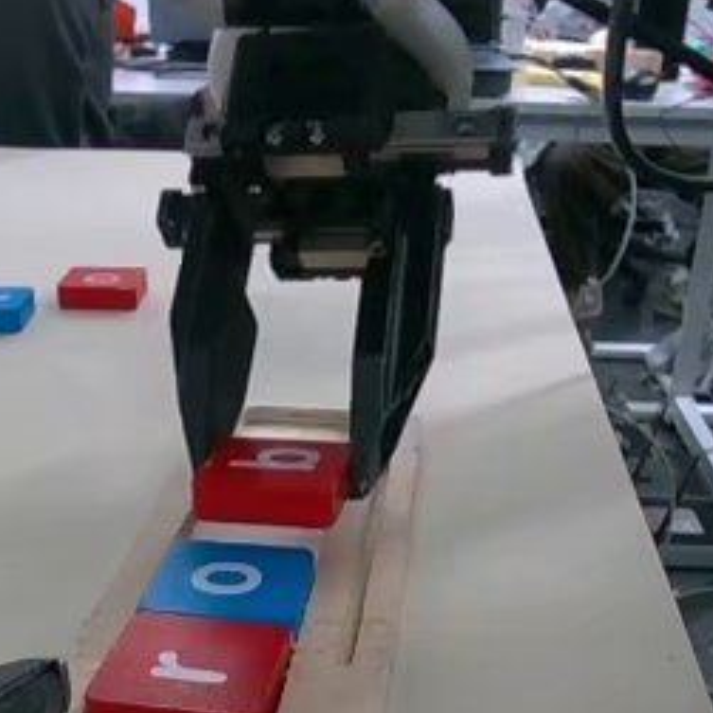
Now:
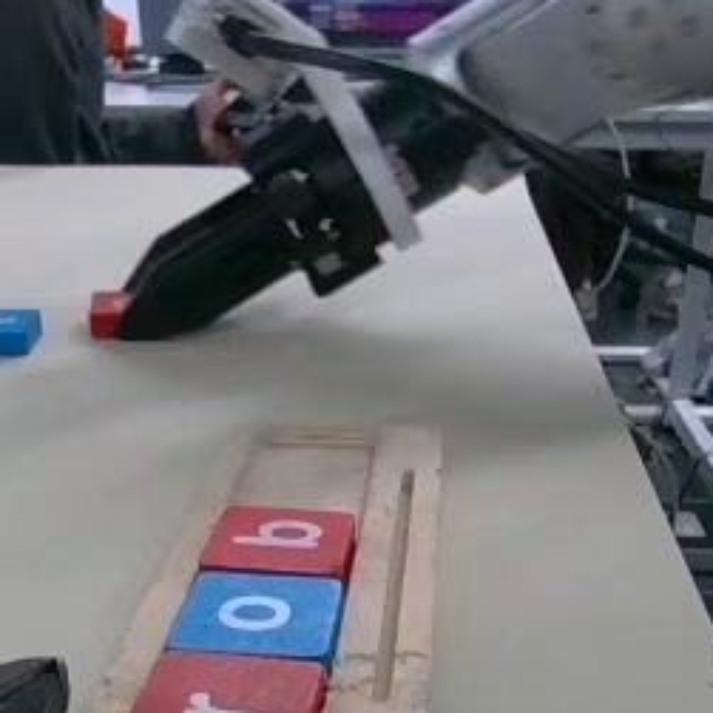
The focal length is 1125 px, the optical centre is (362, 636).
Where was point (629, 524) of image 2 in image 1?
[603, 504]
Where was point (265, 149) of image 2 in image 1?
moved
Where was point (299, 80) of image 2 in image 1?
moved
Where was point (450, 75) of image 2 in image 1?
moved
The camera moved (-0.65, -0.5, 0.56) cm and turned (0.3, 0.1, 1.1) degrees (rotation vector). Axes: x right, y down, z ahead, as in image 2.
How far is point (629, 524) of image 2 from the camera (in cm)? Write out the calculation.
In image 1: (603, 504)
Lens distortion: small
With the camera's turn undone = (603, 504) rotated by (-0.3, -0.1, -1.1) degrees = (598, 505)
Parallax in x = 598 - 629 = -31 px
Pixels from centre = 598 - 362 = 236 px
Depth = (focal length * move right - pixels from centre * move ahead) / parallax = (1125 * (-0.65) - 236 * 0.56) / (-31) = (-731.25 - 132.16) / (-31) = -863.41 / (-31) = 27.9 cm
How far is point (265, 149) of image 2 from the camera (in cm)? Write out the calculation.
In image 1: it moved, so can't triangulate
Estimated depth ≈ 36.2 cm
